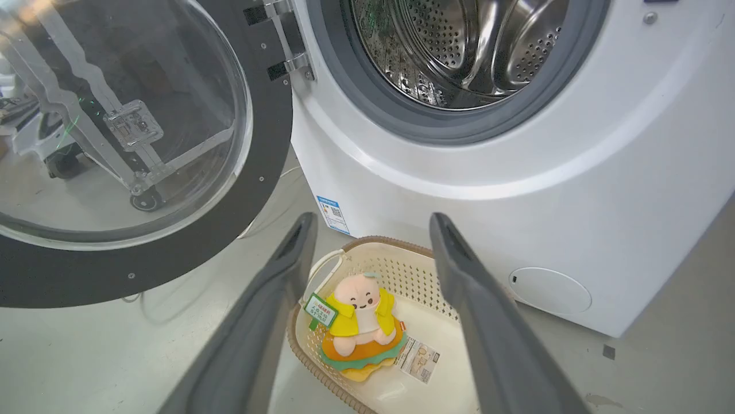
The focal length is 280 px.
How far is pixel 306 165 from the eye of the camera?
0.602 meters

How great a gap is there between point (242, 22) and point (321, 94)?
0.147 m

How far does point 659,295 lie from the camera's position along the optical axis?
465mm

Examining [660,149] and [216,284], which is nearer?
[660,149]

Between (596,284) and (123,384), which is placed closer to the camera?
(596,284)

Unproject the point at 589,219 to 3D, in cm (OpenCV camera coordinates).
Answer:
(25.9, 1.8, 31.8)

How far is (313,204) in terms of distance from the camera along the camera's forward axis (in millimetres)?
885

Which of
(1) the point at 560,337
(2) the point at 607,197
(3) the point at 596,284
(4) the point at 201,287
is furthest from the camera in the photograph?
(4) the point at 201,287

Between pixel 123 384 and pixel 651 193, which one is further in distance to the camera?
pixel 123 384

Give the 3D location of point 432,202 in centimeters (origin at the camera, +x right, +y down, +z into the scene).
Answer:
(10.7, -0.2, 45.1)

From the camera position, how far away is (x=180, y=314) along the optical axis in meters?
0.673

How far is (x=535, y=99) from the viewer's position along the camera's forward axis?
11.51 inches

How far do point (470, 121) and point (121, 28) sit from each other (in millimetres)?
415

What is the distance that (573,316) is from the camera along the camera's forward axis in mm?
436

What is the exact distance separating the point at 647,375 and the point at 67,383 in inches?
43.98

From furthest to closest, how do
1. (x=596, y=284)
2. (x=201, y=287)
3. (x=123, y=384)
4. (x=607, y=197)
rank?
(x=201, y=287), (x=123, y=384), (x=596, y=284), (x=607, y=197)

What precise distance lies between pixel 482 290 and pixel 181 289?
870 millimetres

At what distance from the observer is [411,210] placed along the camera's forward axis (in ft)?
1.615

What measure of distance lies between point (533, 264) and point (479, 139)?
0.208 m

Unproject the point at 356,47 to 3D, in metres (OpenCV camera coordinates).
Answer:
(-0.014, -0.246, 0.441)

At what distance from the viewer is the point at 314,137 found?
521mm

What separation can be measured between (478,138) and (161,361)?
0.756 meters

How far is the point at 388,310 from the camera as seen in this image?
18.05 inches
